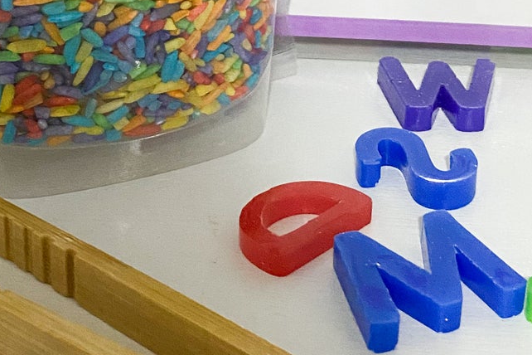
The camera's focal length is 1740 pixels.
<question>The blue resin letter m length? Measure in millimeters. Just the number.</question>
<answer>33</answer>
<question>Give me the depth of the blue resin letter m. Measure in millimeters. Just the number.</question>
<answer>309</answer>
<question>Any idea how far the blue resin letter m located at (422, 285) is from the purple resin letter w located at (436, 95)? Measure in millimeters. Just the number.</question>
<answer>72</answer>
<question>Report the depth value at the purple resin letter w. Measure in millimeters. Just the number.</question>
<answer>376</answer>
